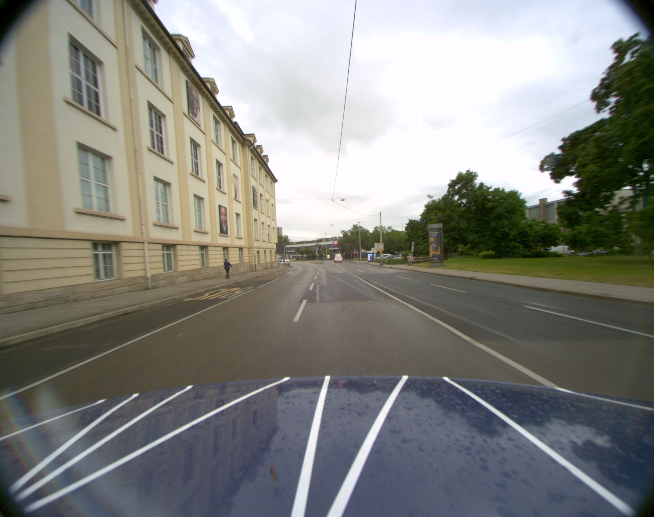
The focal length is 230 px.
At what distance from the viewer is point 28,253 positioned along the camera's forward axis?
8.30m

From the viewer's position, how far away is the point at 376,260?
178 feet

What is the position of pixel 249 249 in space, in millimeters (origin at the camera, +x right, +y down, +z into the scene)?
(-10916, -1631, 32025)

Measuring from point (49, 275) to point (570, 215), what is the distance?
33.8m

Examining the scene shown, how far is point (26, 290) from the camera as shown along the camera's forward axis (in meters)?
8.19

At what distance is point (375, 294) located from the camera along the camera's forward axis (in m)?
9.76

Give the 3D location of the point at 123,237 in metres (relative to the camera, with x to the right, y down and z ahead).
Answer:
(-11.01, -1.24, 12.36)

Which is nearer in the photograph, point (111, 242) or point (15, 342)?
point (15, 342)

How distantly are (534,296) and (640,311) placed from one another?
234 cm

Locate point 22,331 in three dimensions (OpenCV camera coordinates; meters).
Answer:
(-8.15, 1.86, 6.12)

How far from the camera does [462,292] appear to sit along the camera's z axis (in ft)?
32.2

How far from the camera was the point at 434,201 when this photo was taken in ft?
119

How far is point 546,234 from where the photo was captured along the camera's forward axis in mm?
34772

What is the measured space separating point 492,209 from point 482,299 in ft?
102

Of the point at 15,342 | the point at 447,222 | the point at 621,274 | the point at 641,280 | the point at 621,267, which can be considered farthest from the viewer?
the point at 447,222

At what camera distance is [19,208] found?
8184 mm

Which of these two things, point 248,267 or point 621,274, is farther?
point 248,267

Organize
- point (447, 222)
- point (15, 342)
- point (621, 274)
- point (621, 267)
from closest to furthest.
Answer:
1. point (15, 342)
2. point (621, 274)
3. point (621, 267)
4. point (447, 222)

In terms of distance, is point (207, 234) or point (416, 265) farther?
point (416, 265)

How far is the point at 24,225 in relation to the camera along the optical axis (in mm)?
8300

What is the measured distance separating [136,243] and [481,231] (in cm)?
4115

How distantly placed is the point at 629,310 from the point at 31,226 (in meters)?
19.7

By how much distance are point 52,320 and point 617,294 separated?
18399 mm
